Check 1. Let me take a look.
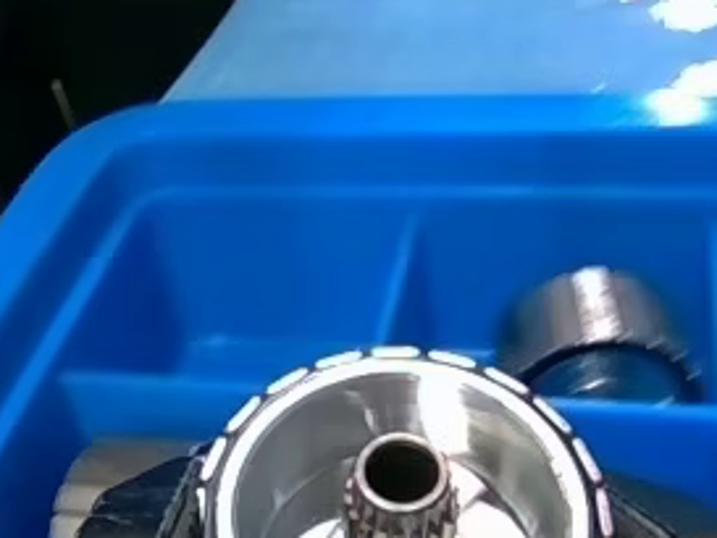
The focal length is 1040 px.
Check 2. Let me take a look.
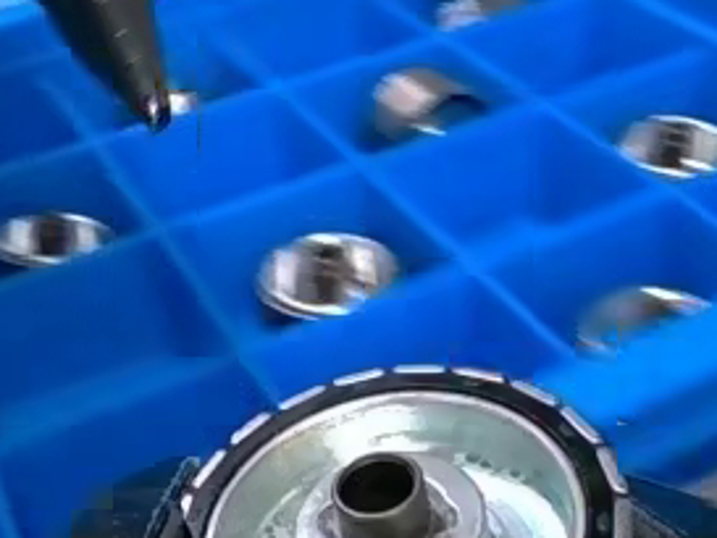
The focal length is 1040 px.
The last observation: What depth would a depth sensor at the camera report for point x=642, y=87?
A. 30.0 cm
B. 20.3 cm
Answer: A.
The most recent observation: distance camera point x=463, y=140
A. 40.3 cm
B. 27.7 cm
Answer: B.
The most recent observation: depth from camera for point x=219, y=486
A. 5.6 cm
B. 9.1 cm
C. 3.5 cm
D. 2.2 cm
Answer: B.
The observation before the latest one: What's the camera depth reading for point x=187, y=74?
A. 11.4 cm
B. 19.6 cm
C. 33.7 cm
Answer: C.
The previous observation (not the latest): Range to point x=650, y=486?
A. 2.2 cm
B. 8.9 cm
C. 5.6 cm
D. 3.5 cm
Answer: B.
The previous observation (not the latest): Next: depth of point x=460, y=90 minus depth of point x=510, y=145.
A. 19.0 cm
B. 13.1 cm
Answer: B.
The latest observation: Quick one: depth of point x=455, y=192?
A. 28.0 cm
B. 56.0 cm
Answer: A.
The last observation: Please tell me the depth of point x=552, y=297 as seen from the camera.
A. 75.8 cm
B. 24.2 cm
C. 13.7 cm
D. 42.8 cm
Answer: B.
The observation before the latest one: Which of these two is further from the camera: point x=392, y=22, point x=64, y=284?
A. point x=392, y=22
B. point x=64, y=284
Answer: A.
